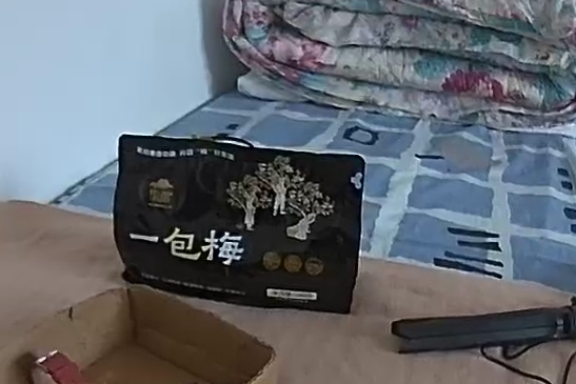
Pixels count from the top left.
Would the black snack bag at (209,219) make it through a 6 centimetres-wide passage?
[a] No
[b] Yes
[a]
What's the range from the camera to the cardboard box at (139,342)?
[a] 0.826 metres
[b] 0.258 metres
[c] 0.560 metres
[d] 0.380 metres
[c]
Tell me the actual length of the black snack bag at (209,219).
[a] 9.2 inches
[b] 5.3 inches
[a]
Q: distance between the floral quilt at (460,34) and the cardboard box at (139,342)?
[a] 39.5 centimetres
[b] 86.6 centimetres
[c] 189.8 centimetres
[b]
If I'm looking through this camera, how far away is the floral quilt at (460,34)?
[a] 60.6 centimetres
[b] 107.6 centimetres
[b]
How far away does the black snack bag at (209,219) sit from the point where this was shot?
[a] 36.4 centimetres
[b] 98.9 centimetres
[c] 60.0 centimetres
[c]
